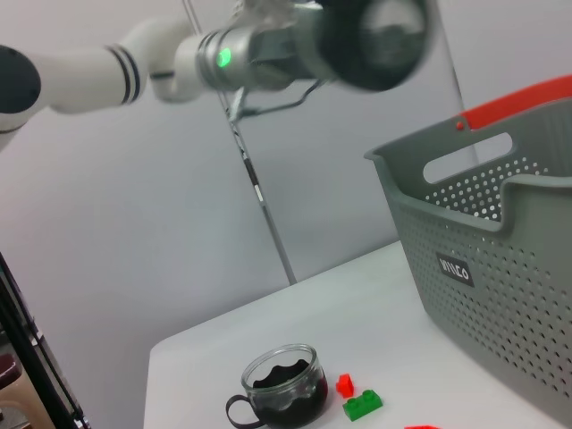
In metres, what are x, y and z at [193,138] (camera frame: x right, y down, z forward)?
(-0.146, -0.115, 0.804)

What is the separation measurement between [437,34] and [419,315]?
0.46 metres

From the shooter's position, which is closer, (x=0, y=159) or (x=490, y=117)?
(x=490, y=117)

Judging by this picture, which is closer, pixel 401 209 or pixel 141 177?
pixel 401 209

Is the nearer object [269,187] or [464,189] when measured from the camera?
[464,189]

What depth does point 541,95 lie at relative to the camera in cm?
61.7

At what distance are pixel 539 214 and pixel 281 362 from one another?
0.34m

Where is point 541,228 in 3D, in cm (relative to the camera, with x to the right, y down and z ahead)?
(14.4, 0.7, 31.6)

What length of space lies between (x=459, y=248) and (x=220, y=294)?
0.51 meters

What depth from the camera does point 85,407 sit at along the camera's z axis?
34.63 inches

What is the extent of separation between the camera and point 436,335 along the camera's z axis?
1.860 ft

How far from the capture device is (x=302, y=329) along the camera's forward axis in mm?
693

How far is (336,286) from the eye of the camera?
79.1 centimetres

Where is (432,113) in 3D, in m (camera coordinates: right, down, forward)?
(0.223, -0.162, 0.865)

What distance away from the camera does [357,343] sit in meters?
0.61

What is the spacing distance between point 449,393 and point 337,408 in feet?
0.34

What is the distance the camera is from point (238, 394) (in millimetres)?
597

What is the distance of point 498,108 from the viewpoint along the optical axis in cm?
62.1

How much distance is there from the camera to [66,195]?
795mm

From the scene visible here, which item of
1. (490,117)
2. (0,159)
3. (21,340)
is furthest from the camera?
(21,340)

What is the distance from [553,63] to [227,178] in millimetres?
550

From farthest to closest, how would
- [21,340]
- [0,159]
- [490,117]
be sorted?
[21,340] > [0,159] > [490,117]

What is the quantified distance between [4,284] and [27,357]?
173mm
